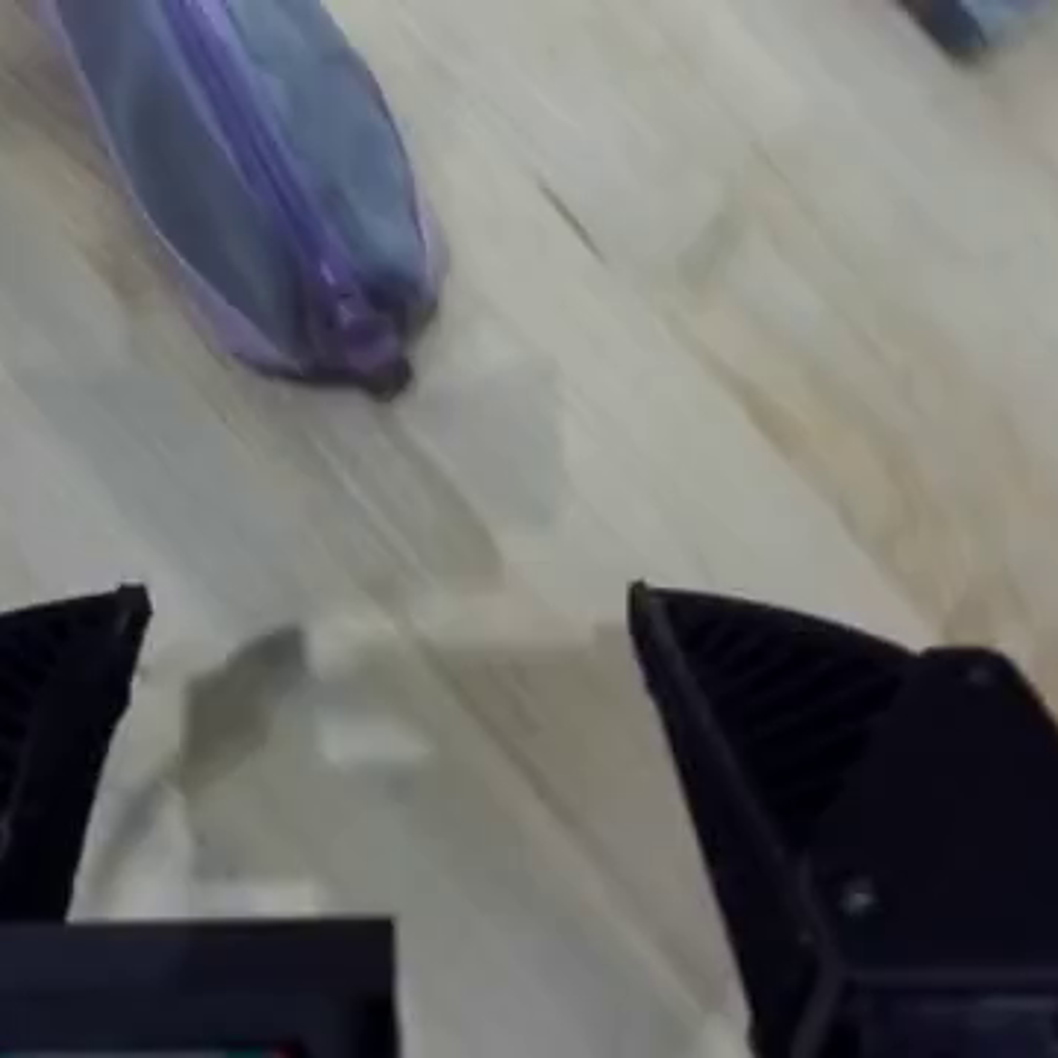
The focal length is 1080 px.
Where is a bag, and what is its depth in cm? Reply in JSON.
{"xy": [233, 92], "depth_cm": 29.2}
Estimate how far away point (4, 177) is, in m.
0.375
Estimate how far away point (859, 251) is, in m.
0.370
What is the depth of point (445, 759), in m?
0.356
